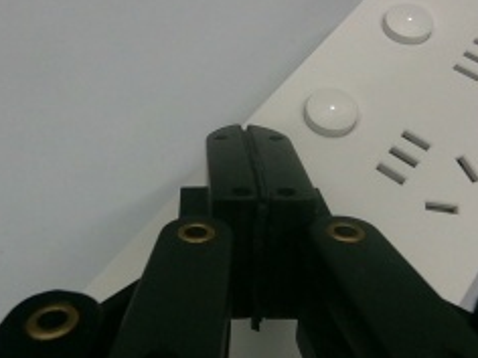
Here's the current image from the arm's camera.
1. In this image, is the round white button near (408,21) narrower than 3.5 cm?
Yep
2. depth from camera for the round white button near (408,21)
13.4 cm
